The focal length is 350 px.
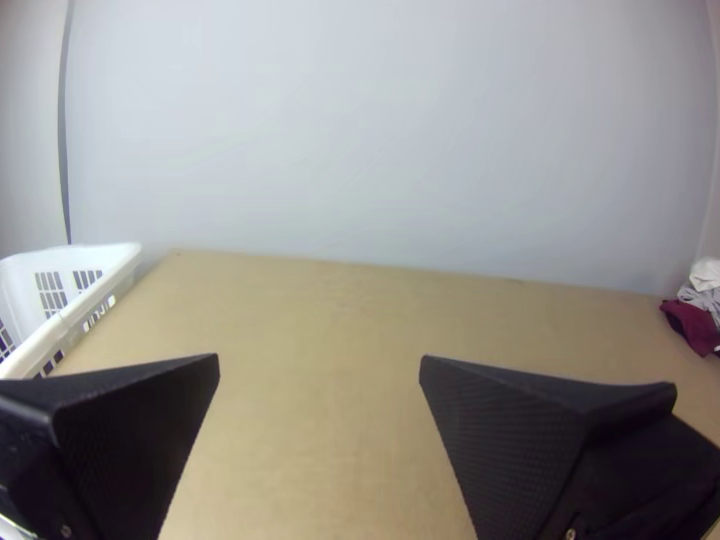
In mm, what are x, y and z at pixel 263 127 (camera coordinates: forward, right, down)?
(574, -170, -262)

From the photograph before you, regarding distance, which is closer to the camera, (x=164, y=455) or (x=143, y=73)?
(x=164, y=455)

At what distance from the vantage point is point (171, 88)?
527 millimetres

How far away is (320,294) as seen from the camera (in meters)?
0.446

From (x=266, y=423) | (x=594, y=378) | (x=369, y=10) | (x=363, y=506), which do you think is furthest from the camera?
(x=369, y=10)

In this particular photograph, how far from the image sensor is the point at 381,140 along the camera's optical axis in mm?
598

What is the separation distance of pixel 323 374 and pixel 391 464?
0.111 metres

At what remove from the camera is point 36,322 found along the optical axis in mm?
445

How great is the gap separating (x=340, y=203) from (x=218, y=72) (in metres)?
0.346

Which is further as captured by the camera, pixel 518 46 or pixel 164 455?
pixel 518 46

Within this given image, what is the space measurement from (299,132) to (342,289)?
0.309 m

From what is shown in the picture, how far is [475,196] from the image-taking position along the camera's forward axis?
64.8 cm

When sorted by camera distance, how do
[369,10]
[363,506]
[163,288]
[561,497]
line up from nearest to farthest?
[561,497], [363,506], [163,288], [369,10]

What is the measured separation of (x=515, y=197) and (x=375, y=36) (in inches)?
16.32

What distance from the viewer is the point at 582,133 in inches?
23.74

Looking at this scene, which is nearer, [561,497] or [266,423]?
[561,497]

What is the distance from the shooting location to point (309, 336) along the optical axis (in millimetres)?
356

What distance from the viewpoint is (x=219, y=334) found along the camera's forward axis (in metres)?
0.334

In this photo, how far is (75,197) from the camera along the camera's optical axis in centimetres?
58.4

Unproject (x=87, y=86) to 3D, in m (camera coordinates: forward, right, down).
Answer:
(0.494, -0.574, -0.412)

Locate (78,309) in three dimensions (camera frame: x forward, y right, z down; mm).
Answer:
(289, -311, 44)

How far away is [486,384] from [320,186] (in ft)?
1.925

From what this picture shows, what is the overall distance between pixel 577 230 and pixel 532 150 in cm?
22.7
